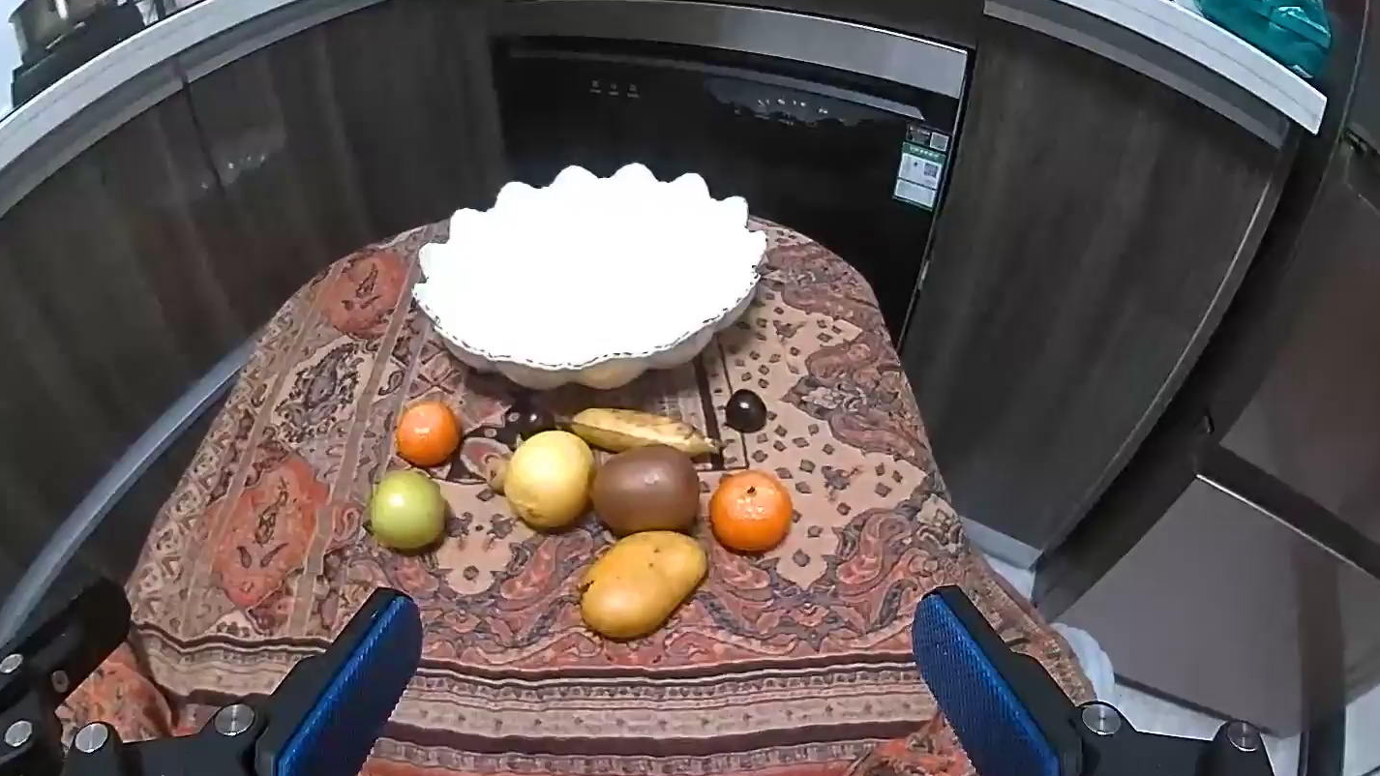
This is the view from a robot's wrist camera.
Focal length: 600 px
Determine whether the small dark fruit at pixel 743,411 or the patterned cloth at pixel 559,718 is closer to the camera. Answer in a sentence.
Out of the small dark fruit at pixel 743,411 and the patterned cloth at pixel 559,718, closest to the camera is the patterned cloth.

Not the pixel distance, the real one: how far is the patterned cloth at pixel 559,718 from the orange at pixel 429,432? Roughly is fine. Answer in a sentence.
The vector from the patterned cloth at pixel 559,718 to the orange at pixel 429,432 has a length of 21 cm.

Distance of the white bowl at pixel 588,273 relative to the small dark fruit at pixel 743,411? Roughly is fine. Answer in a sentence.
As the crow flies, the small dark fruit at pixel 743,411 to the white bowl at pixel 588,273 is 22 cm.

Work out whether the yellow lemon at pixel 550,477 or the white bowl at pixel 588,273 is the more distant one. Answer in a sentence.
Of the yellow lemon at pixel 550,477 and the white bowl at pixel 588,273, the one with the larger depth is the white bowl.

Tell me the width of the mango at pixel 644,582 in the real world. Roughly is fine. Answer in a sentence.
The true width of the mango at pixel 644,582 is 5 cm.

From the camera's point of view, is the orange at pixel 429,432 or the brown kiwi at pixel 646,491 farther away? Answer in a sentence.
Out of the brown kiwi at pixel 646,491 and the orange at pixel 429,432, the one further from the camera is the orange.

